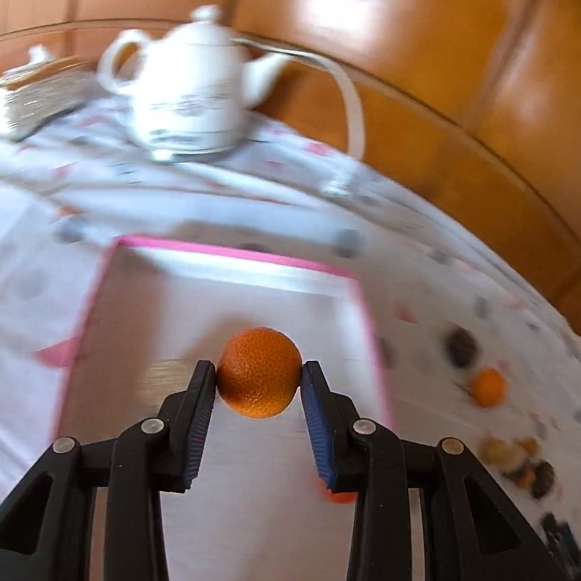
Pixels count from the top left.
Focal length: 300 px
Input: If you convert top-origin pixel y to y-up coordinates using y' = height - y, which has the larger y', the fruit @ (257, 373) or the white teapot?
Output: the white teapot
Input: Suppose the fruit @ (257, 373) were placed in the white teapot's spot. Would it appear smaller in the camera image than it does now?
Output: yes
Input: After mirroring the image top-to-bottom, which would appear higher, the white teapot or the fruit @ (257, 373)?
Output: the fruit
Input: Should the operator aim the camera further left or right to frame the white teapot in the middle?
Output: left
